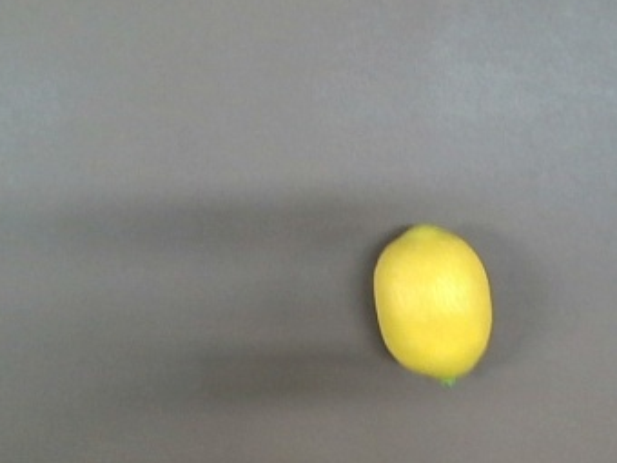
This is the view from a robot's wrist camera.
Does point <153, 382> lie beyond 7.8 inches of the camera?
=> Yes
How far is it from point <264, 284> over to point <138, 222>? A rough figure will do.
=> 3 inches
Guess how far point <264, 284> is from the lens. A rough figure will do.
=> 16 inches
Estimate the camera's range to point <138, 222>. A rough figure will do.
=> 16 inches
